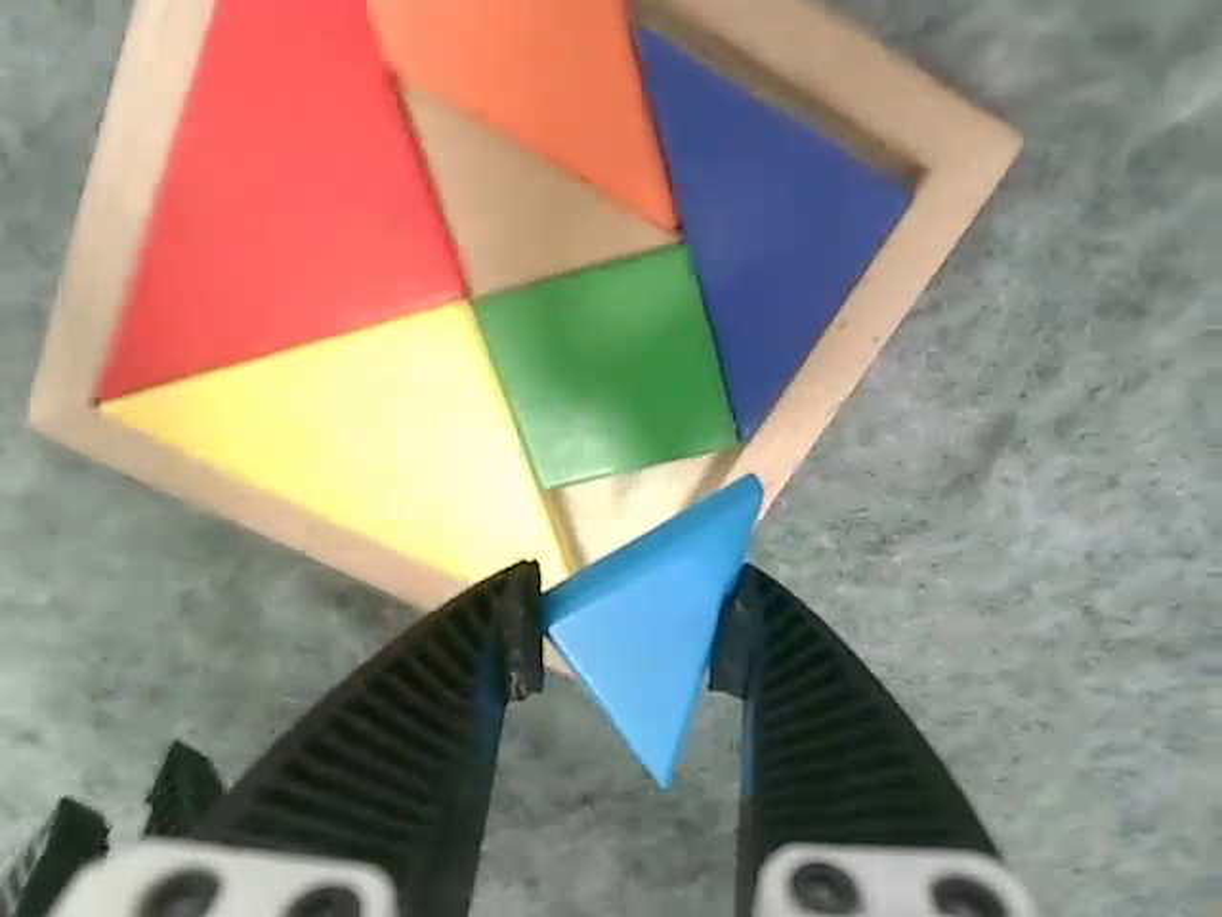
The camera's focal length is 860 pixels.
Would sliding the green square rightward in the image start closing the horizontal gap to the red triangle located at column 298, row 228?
no
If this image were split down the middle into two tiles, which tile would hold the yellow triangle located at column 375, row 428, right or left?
left
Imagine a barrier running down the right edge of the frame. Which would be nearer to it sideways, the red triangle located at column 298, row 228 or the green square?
the green square
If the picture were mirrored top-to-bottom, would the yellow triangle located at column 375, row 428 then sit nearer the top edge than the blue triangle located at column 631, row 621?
no
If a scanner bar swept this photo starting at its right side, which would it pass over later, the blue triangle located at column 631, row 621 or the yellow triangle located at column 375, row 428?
the yellow triangle
